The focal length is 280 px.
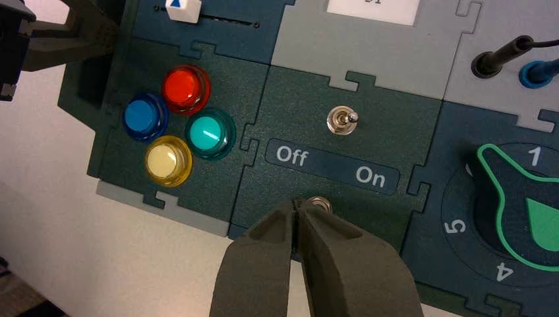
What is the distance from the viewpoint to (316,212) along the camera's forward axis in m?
0.113

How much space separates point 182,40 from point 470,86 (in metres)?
0.172

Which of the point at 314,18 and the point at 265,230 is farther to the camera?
the point at 314,18

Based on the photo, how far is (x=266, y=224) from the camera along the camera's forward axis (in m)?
0.101

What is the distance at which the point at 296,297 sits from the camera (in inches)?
9.23

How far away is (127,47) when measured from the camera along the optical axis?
0.623 ft

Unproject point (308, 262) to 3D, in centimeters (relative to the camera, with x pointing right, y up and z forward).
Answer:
(1.4, -4.1, 11.3)

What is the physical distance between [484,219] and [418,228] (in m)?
0.031

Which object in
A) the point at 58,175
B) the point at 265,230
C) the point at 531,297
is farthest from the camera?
the point at 58,175

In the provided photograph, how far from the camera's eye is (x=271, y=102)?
170mm

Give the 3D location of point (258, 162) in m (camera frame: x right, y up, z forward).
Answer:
(-0.010, -0.001, 0.171)

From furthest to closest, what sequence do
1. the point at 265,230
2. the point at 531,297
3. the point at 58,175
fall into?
1. the point at 58,175
2. the point at 531,297
3. the point at 265,230

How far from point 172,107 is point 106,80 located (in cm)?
5.6

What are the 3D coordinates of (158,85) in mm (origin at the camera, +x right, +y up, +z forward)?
(-77, 49, 185)

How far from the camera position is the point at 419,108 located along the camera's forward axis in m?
0.154

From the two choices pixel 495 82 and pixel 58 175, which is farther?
pixel 58 175

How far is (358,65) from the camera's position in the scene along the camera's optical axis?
0.161 m

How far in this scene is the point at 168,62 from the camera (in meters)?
0.184

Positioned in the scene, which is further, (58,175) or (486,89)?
(58,175)

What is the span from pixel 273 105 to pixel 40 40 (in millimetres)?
130

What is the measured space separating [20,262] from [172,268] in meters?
0.191

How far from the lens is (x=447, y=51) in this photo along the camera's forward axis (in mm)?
152

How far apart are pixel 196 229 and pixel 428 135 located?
0.701ft
